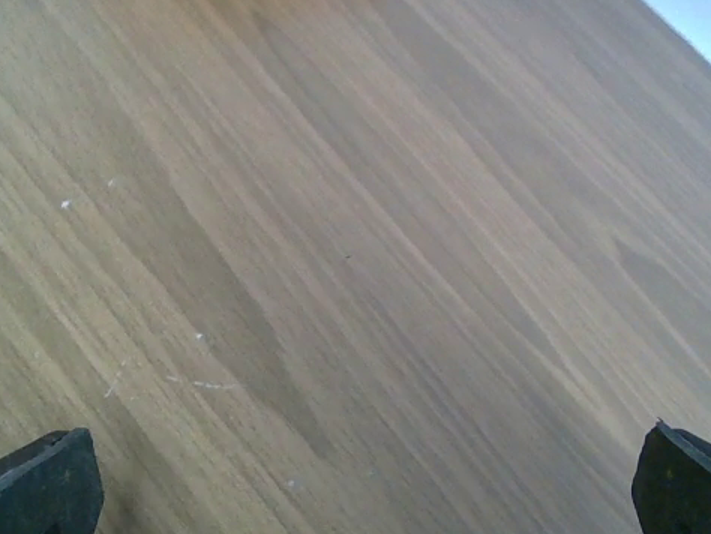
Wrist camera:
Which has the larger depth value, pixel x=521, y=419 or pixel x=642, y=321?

pixel x=642, y=321

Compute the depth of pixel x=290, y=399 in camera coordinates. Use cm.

13.7

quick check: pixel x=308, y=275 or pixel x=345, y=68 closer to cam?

pixel x=308, y=275

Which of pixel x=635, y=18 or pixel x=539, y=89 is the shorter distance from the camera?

pixel x=539, y=89

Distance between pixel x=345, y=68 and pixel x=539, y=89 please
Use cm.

9.9

